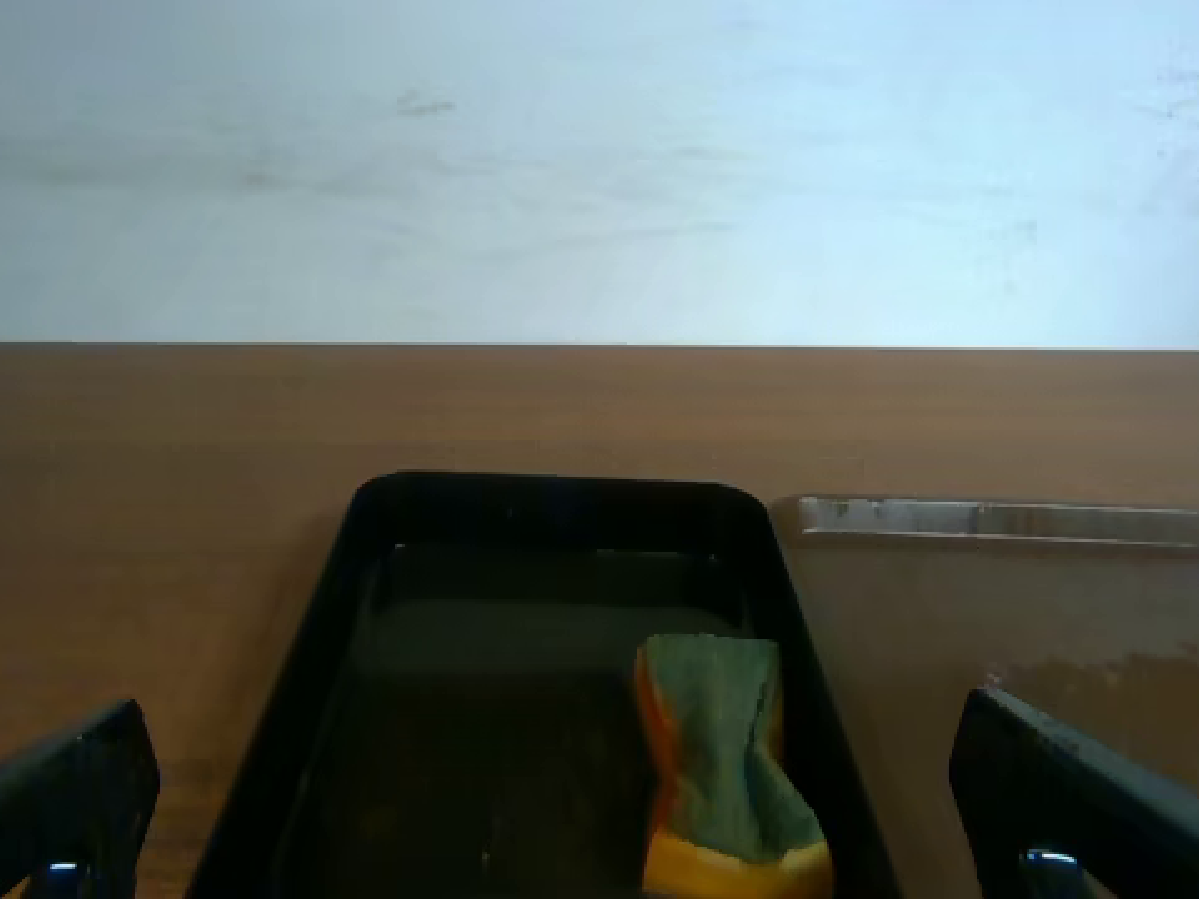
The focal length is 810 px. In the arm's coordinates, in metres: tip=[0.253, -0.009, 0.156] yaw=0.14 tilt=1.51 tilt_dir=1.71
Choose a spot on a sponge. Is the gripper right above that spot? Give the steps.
Sponge: at (720, 787)
Going straight down, the gripper lands: below the image
Offset right in the image ≈ 0.057 m
Offset up in the image ≈ 0.101 m
Image right, in the arm's axes = (cos(yaw), sin(yaw)) = (cos(0.14), sin(0.14)) = (0.990, 0.140)
Image up, in the arm's axes = (-sin(yaw), cos(yaw)) = (-0.140, 0.990)
Move = offset right × image right + offset up × image up = 0.057 × (0.990, 0.140) + 0.101 × (-0.140, 0.990) = (0.042, 0.108) m
Target = tip + move = (0.253, -0.009) + (0.042, 0.108) = (0.295, 0.099) m
Distance to move = √(0.042² + 0.108²) = 0.116 m
Lined up (within 0.02 m)? 0.116 ≥ 0.02, so no
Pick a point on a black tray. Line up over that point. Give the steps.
Black tray: at (560, 510)
Going straight down, the gripper lands: below the image
Offset right in the image ≈ 0.006 m
Offset up in the image ≈ 0.260 m
Image right, in the arm's axes = (cos(yaw), sin(yaw)) = (cos(0.14), sin(0.14)) = (0.990, 0.140)
Image up, in the arm's axes = (-sin(yaw), cos(yaw)) = (-0.140, 0.990)
Move = offset right × image right + offset up × image up = 0.006 × (0.990, 0.140) + 0.260 × (-0.140, 0.990) = (-0.030, 0.258) m
Target = tip + move = (0.253, -0.009) + (-0.030, 0.258) = (0.223, 0.249) m
Distance to move = √((-0.030)² + 0.258²) = 0.260 m
Already lined up (within 0.02 m)? 0.260 ≥ 0.02, so no
